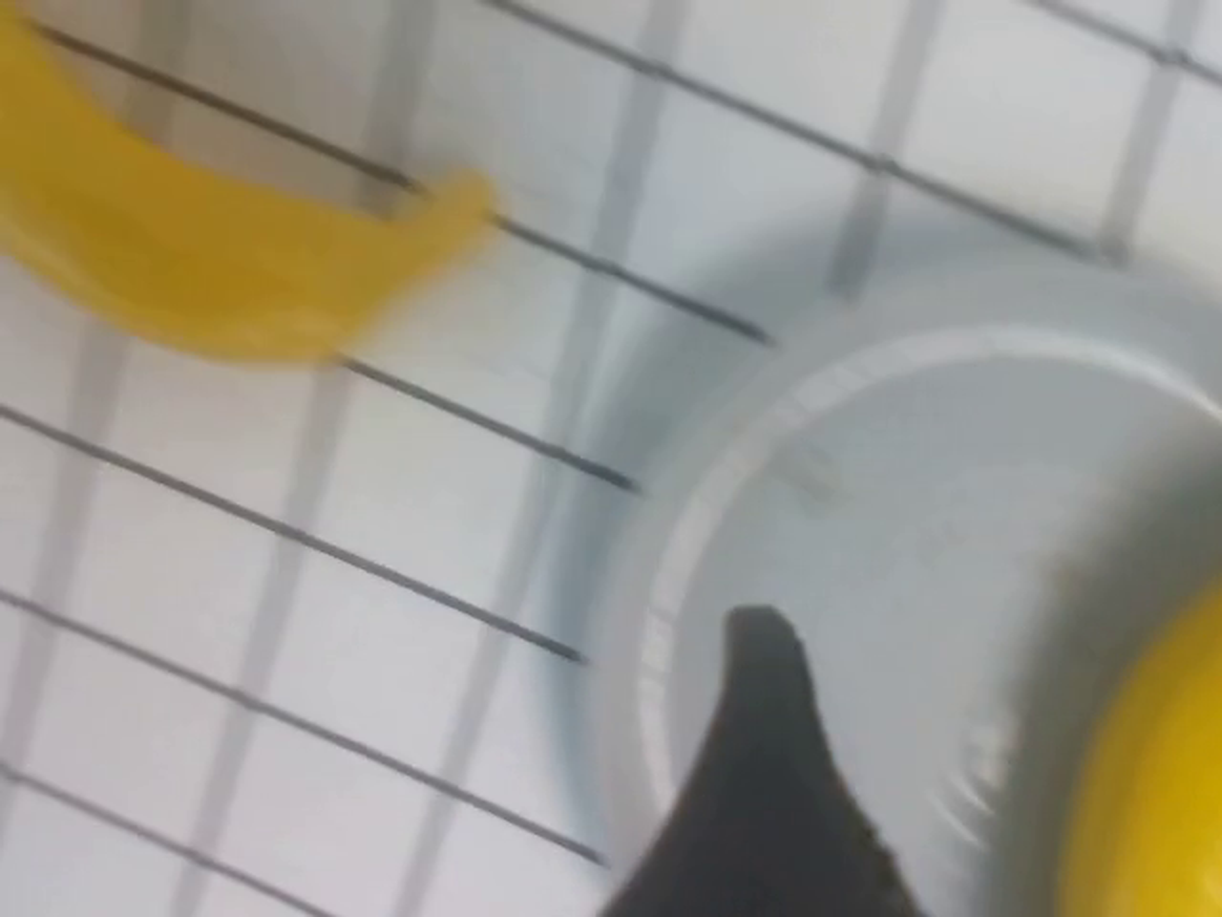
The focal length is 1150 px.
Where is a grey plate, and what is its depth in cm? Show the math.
Position in the image: (957, 482)
Edge pixels: (622, 536), (1165, 611)
Span in pixels = √((1165 - 622)² + (611 - 536)²) = 548 px
Actual span ≈ 11.7 cm
Depth = focal length · actual span / span in pixels = 1150 · 11.7 / 548 = 24.6 cm
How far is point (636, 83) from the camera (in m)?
0.26
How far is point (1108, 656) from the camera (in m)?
0.25
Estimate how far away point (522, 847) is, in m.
0.27
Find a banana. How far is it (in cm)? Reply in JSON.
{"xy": [210, 266], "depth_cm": 25.3}
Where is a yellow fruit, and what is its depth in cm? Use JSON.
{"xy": [1142, 854], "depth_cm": 23.6}
